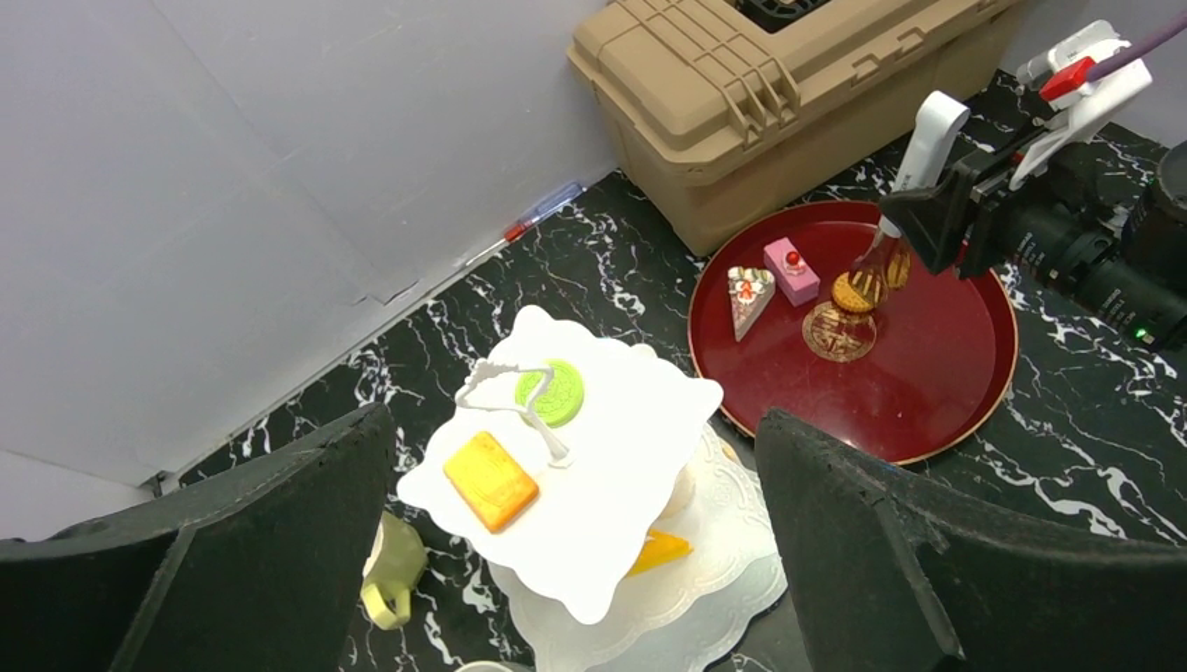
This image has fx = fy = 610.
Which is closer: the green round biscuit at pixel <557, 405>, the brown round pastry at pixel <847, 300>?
The green round biscuit is closer.
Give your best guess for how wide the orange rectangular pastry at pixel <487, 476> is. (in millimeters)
That'd be about 35 mm.
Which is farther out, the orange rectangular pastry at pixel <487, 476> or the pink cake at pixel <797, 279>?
The pink cake, it's more distant.
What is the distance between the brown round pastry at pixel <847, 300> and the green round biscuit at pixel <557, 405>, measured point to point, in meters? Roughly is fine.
They're about 0.37 m apart.
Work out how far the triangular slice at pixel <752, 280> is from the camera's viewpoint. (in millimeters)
Estimated at 627 mm.
